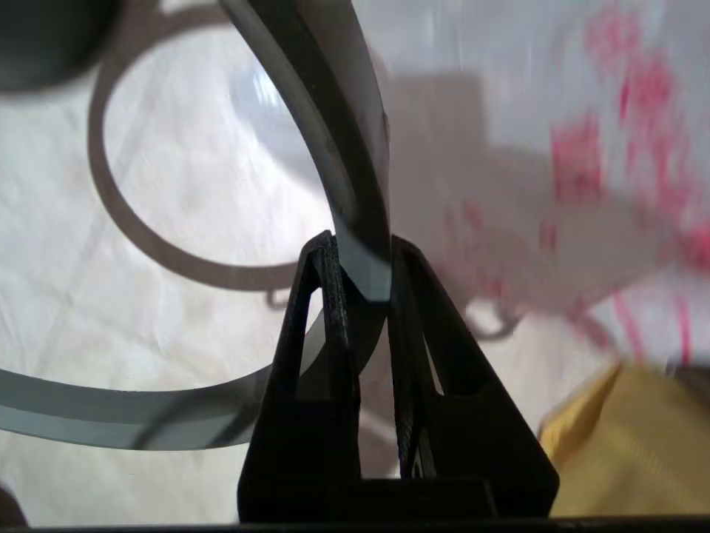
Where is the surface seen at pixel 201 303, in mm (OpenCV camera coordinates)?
(-145, 34, 439)

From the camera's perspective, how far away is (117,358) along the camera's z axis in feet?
1.507

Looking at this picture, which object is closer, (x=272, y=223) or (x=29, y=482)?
(x=272, y=223)

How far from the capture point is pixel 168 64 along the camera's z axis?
0.383 metres

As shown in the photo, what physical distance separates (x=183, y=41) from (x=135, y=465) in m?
0.427

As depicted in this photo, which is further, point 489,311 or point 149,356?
point 149,356

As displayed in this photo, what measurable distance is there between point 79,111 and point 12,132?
0.070 meters

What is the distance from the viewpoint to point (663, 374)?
326 mm

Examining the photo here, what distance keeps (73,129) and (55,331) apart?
0.660ft

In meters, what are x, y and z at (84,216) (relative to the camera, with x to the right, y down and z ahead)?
(-0.251, -0.047, 0.422)

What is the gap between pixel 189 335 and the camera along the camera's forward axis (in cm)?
44.8

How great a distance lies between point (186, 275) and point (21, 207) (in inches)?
6.62

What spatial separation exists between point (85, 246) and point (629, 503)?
47.7 cm

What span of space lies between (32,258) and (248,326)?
0.722 ft

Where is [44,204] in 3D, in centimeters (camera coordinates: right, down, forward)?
(-29.0, -5.8, 42.1)

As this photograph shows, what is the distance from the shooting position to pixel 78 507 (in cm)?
51.4

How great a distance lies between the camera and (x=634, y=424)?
32.4 cm

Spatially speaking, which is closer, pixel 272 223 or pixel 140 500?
pixel 272 223

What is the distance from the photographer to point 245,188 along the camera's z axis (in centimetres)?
40.8

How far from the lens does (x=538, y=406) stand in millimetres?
406

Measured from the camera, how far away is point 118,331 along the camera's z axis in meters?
0.452
